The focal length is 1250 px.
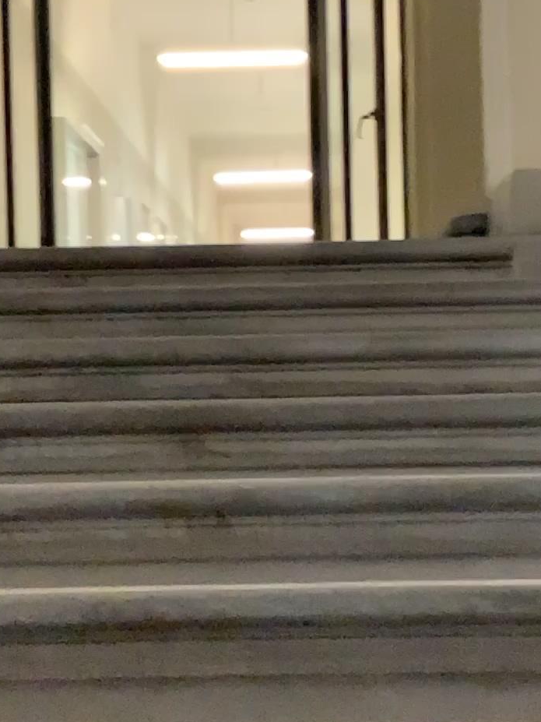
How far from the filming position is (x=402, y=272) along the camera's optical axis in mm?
3488

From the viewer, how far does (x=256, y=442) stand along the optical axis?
2581 mm

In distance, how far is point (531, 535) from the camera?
225 cm

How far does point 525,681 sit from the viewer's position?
1.91m

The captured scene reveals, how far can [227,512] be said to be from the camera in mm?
2360

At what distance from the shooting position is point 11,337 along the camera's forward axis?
307 cm

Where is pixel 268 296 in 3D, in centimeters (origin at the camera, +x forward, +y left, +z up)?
(331, 1, 17)

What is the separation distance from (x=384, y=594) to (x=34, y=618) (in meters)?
0.58

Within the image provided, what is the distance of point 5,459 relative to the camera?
2.54 metres

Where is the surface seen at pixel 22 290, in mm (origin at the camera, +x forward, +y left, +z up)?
(3369, 662, 188)

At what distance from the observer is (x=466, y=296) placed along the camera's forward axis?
329 cm

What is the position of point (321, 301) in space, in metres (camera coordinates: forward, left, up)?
(3.26, -0.13, 0.15)

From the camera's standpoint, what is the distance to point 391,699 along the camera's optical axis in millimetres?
1827
